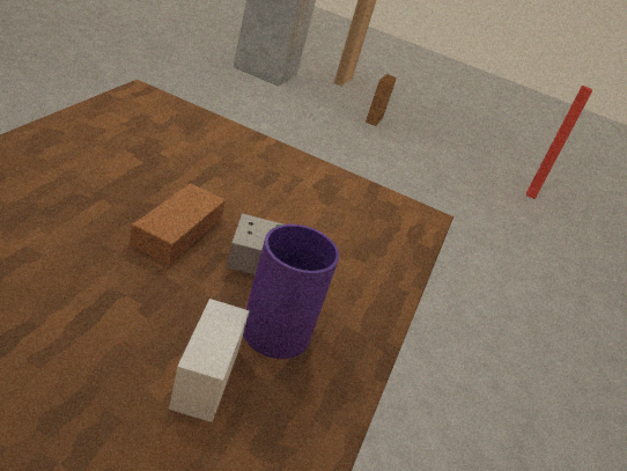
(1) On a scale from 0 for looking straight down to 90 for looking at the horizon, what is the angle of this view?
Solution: 55 degrees
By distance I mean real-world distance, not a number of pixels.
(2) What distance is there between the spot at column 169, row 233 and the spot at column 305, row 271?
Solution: 19.3 cm
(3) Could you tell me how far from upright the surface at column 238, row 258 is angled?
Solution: 0 degrees
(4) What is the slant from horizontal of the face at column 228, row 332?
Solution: 0 degrees
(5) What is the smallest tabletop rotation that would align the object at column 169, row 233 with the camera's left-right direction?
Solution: 67 degrees
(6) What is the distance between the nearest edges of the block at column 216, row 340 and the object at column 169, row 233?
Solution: 10.7 cm
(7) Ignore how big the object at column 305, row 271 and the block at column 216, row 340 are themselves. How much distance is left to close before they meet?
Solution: 1.3 cm
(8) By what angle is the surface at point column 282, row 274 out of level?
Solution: 90 degrees
